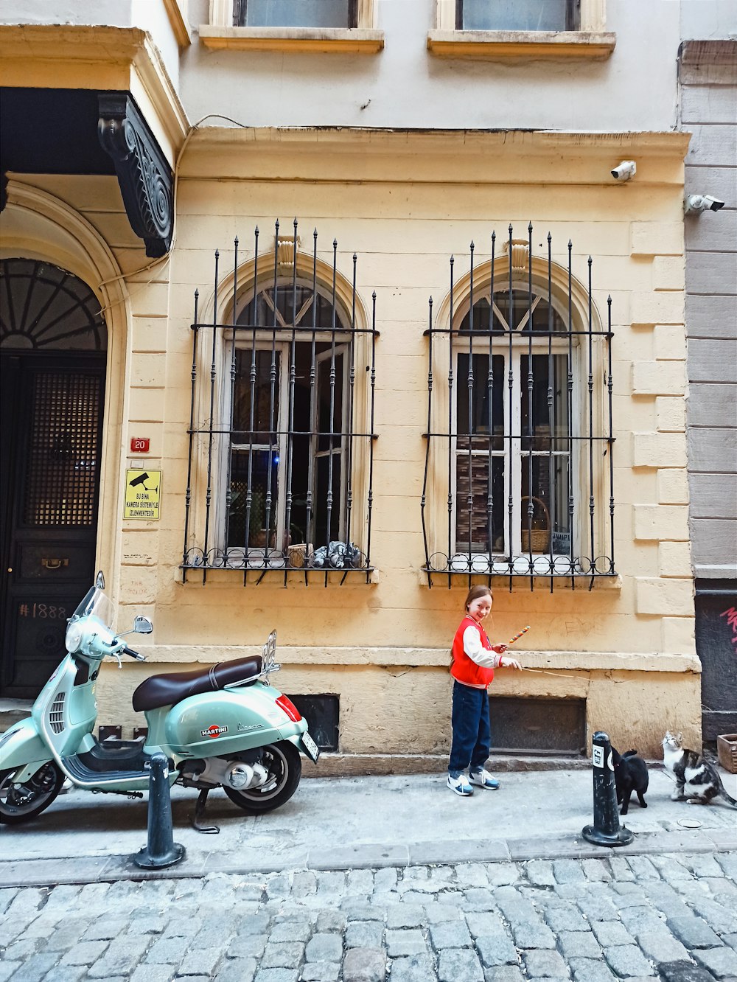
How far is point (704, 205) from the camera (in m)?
5.648
